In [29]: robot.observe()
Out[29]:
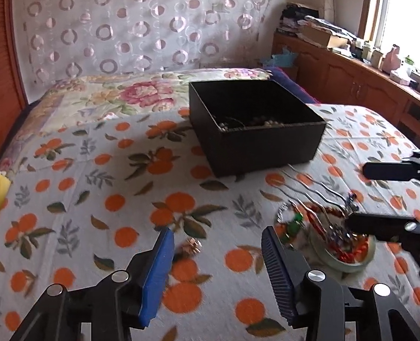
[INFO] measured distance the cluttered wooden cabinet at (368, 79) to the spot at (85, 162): 159 cm.
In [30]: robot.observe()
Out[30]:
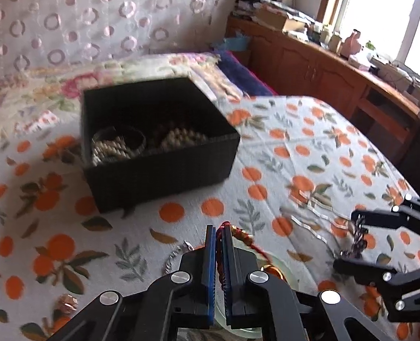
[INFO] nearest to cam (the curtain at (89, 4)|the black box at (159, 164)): The black box.
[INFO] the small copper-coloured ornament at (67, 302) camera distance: 12 cm.
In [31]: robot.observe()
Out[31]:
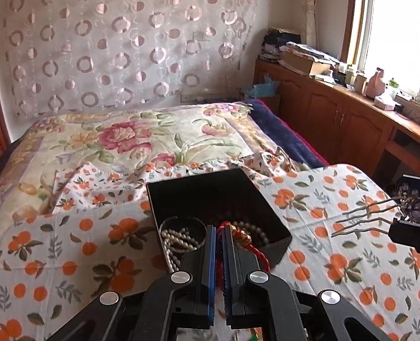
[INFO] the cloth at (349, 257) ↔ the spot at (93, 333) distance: 31 cm.
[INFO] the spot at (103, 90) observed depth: 175 cm.
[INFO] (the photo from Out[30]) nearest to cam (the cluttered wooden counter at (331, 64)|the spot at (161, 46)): The cluttered wooden counter at (331, 64).
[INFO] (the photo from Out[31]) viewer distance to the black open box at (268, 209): 25 cm.
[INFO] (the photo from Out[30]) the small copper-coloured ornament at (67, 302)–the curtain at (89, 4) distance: 201 cm.
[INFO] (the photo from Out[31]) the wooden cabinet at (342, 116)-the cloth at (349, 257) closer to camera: The cloth.
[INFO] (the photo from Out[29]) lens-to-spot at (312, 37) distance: 153 cm.
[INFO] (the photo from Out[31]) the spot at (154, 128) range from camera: 111 cm.
